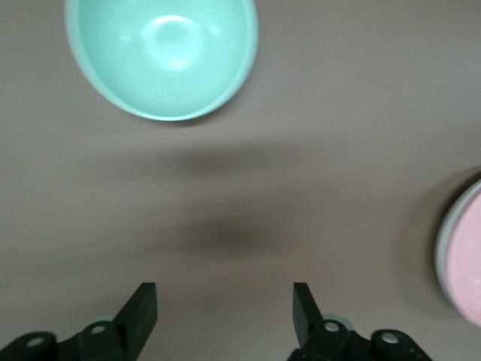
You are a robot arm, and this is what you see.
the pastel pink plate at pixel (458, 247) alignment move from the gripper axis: right by 262 mm / down by 28 mm
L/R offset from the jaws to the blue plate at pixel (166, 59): left by 60 mm
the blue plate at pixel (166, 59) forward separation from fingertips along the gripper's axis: 117 mm
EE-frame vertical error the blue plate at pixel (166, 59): up by 167 mm
